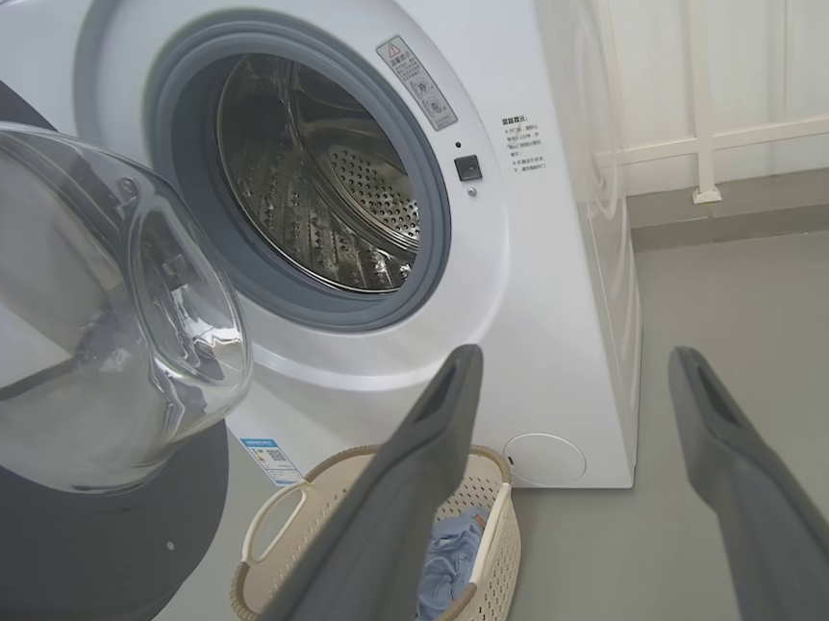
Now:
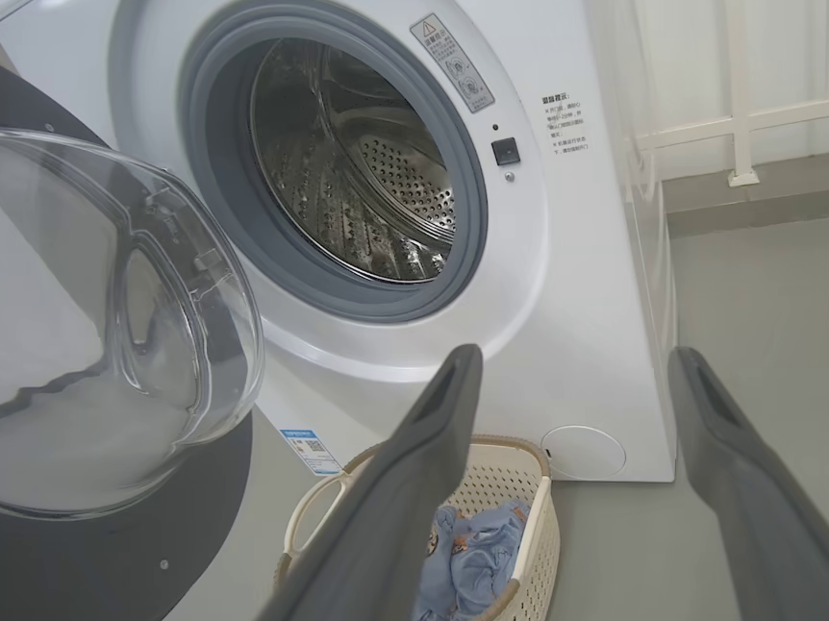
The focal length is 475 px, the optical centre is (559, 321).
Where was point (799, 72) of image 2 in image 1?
[760, 96]
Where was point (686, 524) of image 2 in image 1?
[643, 529]
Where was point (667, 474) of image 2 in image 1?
[626, 480]
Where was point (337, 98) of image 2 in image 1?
[306, 108]
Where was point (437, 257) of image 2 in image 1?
[405, 267]
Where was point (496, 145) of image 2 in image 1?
[459, 162]
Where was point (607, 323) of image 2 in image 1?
[566, 333]
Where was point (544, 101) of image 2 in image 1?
[504, 122]
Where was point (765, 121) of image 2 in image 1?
[727, 141]
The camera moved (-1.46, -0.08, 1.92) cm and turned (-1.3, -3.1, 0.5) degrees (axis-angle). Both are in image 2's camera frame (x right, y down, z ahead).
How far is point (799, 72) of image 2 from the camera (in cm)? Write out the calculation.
Match in image 1: (760, 96)
Lens distortion: small
With the camera's turn undone = (760, 96) rotated by (1.3, 3.1, -0.5) degrees = (791, 75)
Disparity in x = 791 - 799 = -8 px, too small to triangulate
Estimated depth: about 113.9 cm
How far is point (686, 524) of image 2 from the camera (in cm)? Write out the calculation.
Match in image 1: (643, 529)
Lens distortion: small
With the camera's turn undone = (643, 529) rotated by (1.3, 3.1, -0.5) degrees = (671, 518)
Disparity in x = 671 - 686 = -15 px
Pixels from centre = 671 - 559 = 112 px
Depth = (focal length * move right - pixels from centre * move ahead) / disparity = (475 * (-1.46) - 112 * 1.92) / (-15) = (-693.5 - 215.04) / (-15) = -908.54 / (-15) = 60.6 cm
